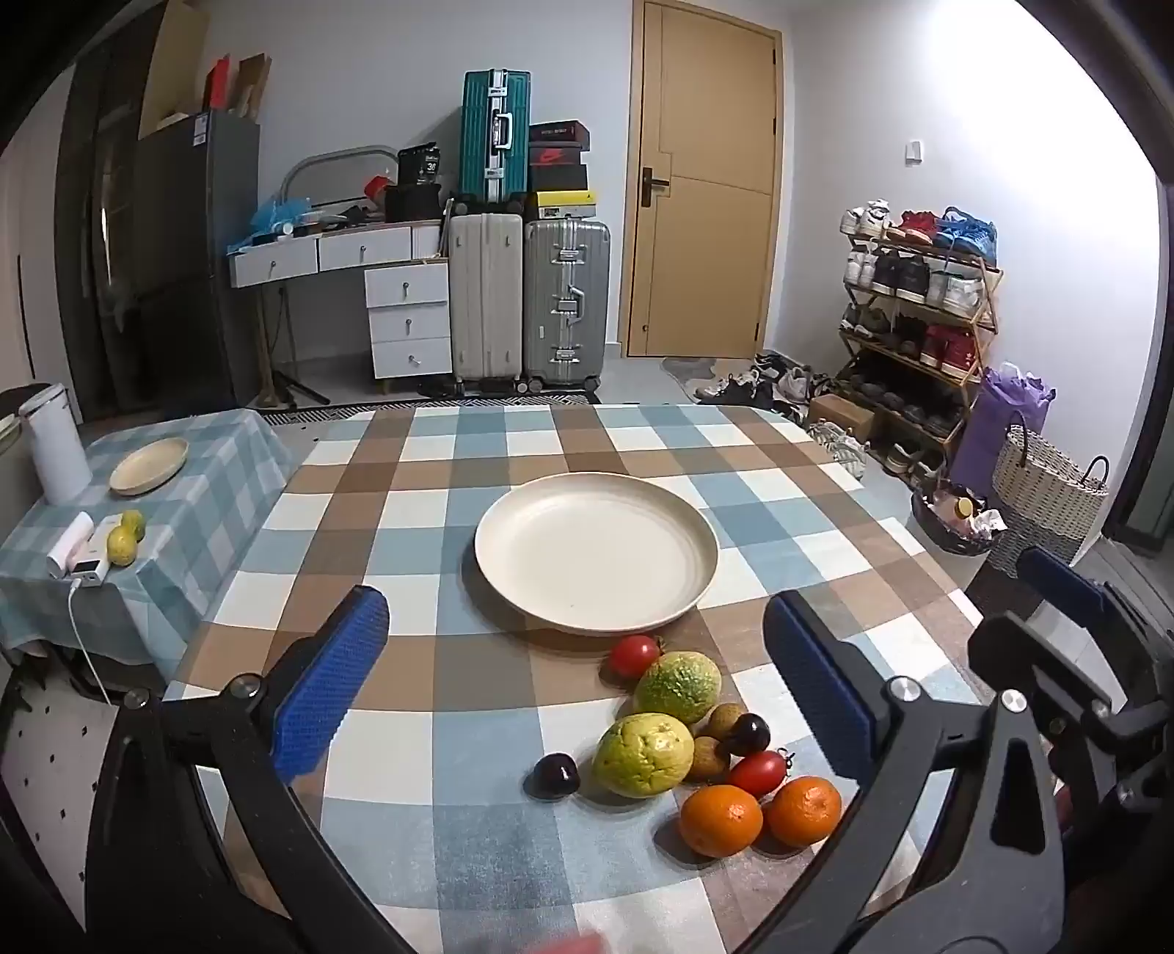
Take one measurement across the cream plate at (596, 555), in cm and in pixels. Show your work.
Physical size ~ 19.6 cm
Edge pixels: (475, 553), (717, 553)
Apparent size = 717 - 475 = 242 px
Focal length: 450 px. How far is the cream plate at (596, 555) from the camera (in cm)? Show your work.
Distance from the camera = focal length * physical size / apparent size = 450 * 19.6 / 242 = 36.4 cm
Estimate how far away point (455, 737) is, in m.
0.224
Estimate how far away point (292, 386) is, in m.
1.892
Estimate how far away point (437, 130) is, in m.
1.666
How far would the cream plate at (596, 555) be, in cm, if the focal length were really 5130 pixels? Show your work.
Distance from the camera = focal length * physical size / apparent size = 5130 * 19.6 / 242 = 415.5 cm
